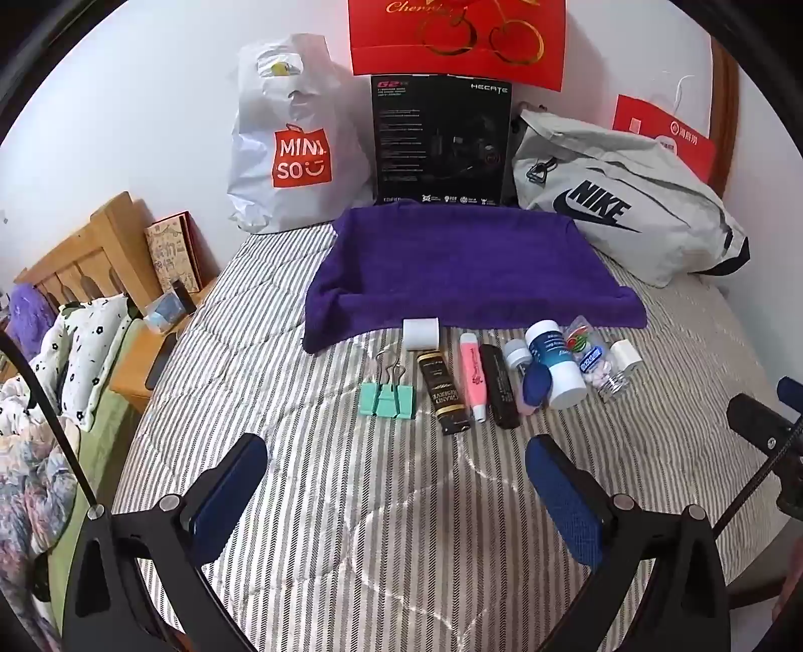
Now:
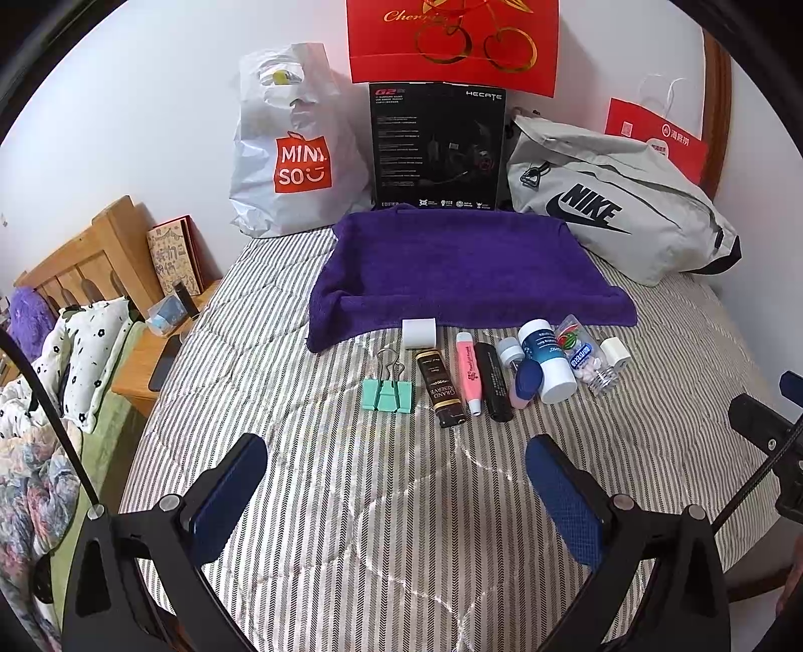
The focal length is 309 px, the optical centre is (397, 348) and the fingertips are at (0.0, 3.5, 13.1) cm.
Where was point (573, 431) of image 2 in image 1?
[582, 439]
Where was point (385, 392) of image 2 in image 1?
[385, 396]
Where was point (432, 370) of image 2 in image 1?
[435, 373]
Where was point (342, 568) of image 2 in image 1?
[336, 582]
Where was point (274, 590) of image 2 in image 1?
[266, 602]
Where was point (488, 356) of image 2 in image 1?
[493, 359]
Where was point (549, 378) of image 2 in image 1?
[558, 383]
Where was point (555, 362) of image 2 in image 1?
[564, 366]
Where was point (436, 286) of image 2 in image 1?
[438, 285]
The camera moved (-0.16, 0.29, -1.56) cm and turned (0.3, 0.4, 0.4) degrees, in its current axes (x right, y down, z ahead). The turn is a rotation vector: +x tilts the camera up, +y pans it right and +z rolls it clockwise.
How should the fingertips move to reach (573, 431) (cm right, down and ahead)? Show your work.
Same point in image 1: (582, 439)
Lens distortion: too large to triangulate
Depth by eye ~ 22.8 cm
Right of the camera ~ 15.2 cm
Down from the camera ~ 7.1 cm
Offset = (right, down, depth) - fingertips = (15.2, 7.1, 22.8) - (0.0, 3.5, 13.1) = (15.2, 3.6, 9.7) cm
Is that point where the fingertips would close? no
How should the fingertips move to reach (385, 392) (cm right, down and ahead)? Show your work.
Same point in image 1: (385, 396)
Lens distortion: small
Corrected for the turn = (385, 396) rotated by (-0.3, -0.4, -0.4) degrees = (383, 398)
Parallax in y = 398 - 392 = 6 px, too small to triangulate
Depth by eye ~ 25.5 cm
Right of the camera = (x - centre x) * depth / focal length = (385 - 397) * 25.5 / 309 = -1.0 cm
Down from the camera = (y - centre y) * depth / focal length = (392 - 348) * 25.5 / 309 = 3.6 cm
Offset = (right, down, depth) - fingertips = (-1.0, 3.6, 25.5) - (0.0, 3.5, 13.1) = (-1.0, 0.1, 12.4) cm
Is that point where the fingertips would close? no
